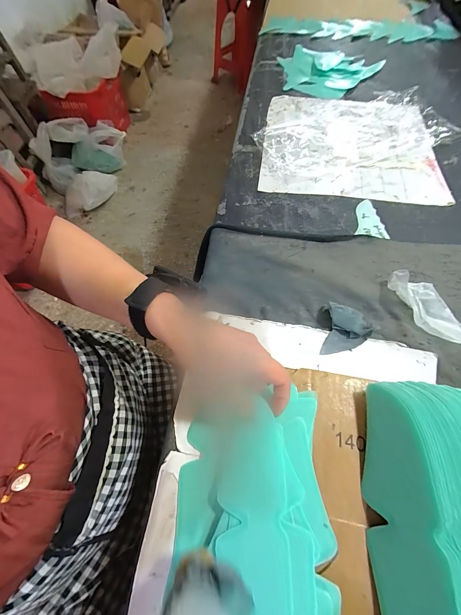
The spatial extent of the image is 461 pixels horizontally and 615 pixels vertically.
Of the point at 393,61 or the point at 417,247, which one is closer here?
the point at 417,247

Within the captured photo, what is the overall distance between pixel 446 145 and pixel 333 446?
1.965ft

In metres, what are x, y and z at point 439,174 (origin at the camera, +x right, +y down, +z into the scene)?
(0.384, -0.245, 0.456)

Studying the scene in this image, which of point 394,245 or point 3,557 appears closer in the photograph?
point 3,557

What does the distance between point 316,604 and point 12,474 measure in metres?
0.26

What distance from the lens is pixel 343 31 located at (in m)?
0.72

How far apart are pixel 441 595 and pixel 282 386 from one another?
0.19 m

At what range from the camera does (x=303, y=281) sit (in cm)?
36.2

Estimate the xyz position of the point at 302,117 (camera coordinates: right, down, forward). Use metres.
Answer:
(0.154, -0.405, 0.529)

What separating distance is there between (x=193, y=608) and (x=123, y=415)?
0.20m

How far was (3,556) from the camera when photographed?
191 mm

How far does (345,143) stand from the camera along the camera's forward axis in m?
0.49

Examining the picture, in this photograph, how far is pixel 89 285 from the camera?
25.4 centimetres

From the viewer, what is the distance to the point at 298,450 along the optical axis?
0.844 ft

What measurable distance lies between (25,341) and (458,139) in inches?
29.94

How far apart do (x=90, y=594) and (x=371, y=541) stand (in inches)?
13.91

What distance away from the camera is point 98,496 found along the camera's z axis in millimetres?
276

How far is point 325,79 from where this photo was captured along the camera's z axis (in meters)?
0.61

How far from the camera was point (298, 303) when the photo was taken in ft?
1.15

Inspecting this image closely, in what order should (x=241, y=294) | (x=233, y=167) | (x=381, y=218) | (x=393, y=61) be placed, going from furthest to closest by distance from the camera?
(x=393, y=61)
(x=233, y=167)
(x=381, y=218)
(x=241, y=294)

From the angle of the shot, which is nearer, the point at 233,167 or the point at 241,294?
the point at 241,294

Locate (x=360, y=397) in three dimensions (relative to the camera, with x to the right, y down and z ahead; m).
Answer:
(0.150, 0.104, 0.287)

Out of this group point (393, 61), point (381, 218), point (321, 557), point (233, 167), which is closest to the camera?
point (321, 557)
